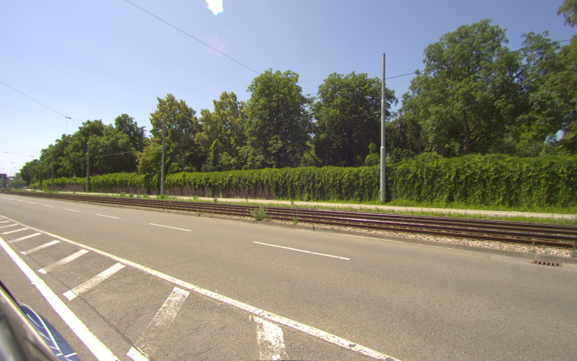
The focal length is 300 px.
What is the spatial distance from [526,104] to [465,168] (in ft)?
32.0

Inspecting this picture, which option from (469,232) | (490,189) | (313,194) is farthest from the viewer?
(313,194)

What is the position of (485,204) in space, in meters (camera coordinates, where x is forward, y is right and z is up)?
(17.33, 11.66, -1.38)

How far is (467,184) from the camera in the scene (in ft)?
59.1

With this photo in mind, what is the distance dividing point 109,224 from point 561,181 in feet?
70.4

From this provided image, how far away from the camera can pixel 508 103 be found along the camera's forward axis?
21911 mm

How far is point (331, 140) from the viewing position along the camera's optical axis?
1241 inches

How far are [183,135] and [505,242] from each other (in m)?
44.0

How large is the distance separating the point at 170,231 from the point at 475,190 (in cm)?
1694

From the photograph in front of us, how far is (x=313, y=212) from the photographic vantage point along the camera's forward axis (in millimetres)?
17881

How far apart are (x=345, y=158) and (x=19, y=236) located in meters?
27.9

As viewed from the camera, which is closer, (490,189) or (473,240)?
(473,240)

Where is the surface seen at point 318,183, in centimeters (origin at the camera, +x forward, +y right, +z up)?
(2491, 286, -29)

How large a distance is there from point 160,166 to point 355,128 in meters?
27.7

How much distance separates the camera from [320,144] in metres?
32.4

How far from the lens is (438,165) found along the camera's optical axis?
19085 mm

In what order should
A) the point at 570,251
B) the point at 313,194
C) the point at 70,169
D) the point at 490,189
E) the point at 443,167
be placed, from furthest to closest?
the point at 70,169
the point at 313,194
the point at 443,167
the point at 490,189
the point at 570,251

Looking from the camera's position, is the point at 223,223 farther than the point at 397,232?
Yes

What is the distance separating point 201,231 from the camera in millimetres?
10135

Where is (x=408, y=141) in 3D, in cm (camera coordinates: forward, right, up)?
(3986, 1658, 485)

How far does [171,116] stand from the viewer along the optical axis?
49.1m

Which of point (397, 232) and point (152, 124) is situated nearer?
point (397, 232)

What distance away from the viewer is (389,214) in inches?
622
